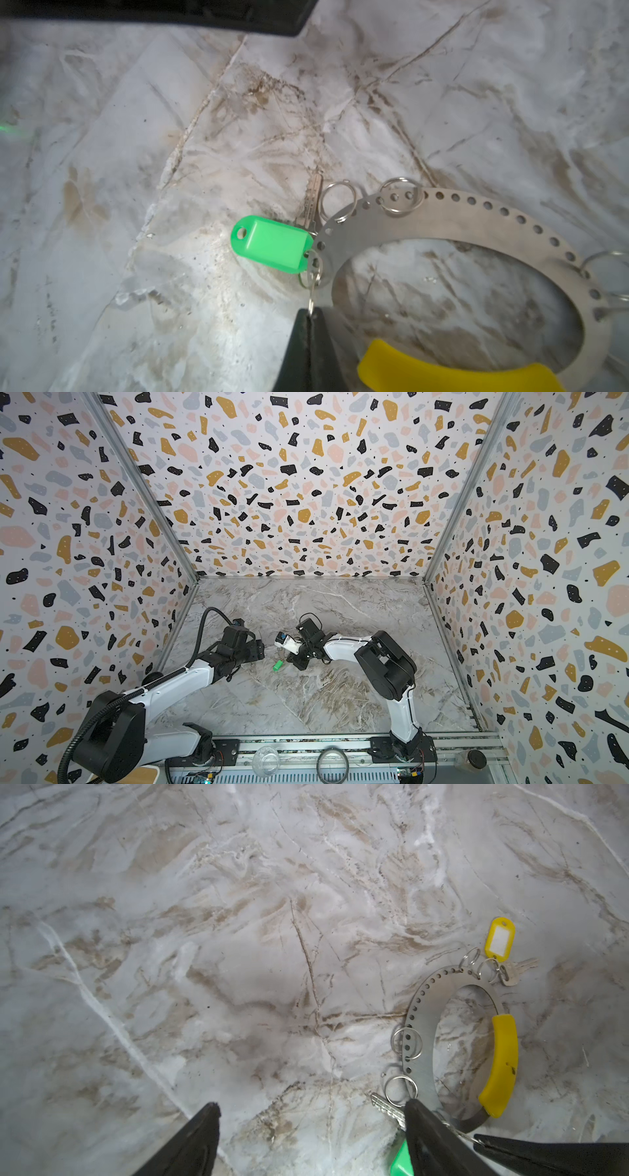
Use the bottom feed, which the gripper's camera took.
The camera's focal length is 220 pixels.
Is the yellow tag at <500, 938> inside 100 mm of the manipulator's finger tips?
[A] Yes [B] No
[B]
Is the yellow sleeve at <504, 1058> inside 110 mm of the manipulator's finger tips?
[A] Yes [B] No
[B]
